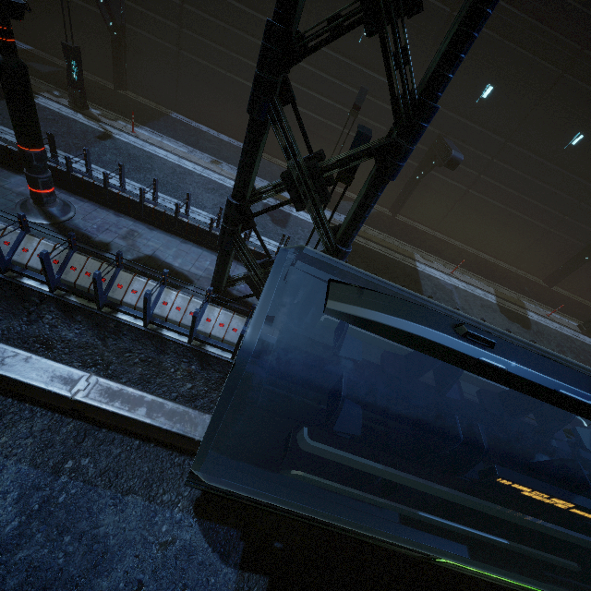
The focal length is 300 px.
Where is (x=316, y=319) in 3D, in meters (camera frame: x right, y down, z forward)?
(0.71, 0.84, 10.13)

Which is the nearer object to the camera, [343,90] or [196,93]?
[343,90]

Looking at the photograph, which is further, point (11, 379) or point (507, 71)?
point (507, 71)

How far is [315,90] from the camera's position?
1598cm

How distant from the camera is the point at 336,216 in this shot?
16.0 meters

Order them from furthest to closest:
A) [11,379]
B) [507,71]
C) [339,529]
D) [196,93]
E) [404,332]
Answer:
[196,93], [507,71], [11,379], [339,529], [404,332]

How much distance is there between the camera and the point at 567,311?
1850 cm

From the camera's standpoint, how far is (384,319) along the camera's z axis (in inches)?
128

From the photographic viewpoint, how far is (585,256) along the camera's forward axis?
61.0 feet

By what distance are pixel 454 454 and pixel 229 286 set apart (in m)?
7.07

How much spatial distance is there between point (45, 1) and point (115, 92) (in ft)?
16.1

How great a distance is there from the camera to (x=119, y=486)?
6262 millimetres

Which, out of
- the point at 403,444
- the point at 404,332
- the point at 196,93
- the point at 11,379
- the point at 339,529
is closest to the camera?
the point at 404,332

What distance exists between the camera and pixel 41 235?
8492 mm

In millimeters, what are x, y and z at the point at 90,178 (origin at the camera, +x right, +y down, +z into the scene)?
(-7350, -4179, 10570)

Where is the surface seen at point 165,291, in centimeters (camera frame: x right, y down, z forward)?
(-345, -11, 785)

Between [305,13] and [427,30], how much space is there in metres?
5.77

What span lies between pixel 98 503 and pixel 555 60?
23.0 metres

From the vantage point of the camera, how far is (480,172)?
17.3 m

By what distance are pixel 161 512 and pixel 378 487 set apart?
14.9 ft

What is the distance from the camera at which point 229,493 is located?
478 centimetres

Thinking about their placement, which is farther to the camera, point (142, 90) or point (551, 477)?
point (142, 90)

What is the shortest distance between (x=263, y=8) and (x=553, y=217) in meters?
19.7
